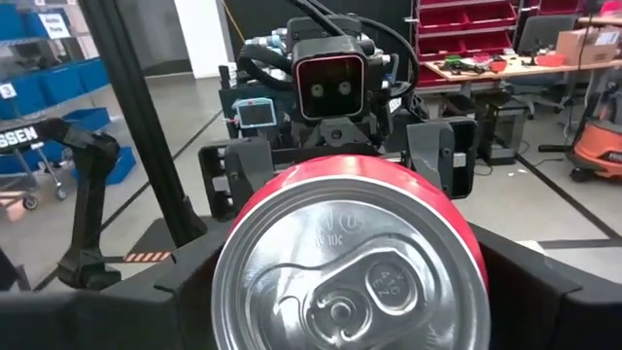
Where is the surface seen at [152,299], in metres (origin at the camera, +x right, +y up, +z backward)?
(-0.028, -0.022, -0.054)

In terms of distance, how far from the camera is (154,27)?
4.783m

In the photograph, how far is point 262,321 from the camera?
6.8 cm

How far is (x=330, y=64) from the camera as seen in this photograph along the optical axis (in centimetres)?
19.7

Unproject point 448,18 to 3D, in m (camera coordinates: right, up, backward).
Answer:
(1.627, 1.881, -3.702)

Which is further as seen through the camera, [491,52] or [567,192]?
[491,52]

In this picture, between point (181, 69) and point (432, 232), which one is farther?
point (181, 69)

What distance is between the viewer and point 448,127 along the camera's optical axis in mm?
193

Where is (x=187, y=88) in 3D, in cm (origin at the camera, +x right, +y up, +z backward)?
(-209.7, 146.8, -522.3)

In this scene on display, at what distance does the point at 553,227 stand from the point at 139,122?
2356 millimetres

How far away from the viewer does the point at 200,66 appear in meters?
5.013

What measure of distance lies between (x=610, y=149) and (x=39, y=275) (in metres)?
4.044

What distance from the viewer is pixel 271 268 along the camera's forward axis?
69mm

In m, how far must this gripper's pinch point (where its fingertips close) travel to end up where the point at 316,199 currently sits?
0.045

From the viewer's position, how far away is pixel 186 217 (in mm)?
541

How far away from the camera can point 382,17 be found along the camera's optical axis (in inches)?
152.64

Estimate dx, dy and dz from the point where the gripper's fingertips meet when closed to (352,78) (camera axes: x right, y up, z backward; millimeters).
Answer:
(16, 83, -95)

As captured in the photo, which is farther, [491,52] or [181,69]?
[181,69]

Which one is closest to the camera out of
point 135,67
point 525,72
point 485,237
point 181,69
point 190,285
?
point 190,285

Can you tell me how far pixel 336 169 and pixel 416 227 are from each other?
0.068 ft

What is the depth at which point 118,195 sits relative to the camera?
294.1 cm

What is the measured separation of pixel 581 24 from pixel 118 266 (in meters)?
4.241

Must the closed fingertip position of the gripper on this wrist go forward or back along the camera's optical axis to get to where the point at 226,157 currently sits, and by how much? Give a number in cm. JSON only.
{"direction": "forward", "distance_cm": 8.3}

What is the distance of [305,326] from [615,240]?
2.502 metres

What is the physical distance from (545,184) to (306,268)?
114.96 inches

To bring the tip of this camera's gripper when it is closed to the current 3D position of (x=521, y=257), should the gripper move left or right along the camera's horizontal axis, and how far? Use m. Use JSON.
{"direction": "right", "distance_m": 0.038}

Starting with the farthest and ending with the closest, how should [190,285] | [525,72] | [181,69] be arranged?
1. [181,69]
2. [525,72]
3. [190,285]
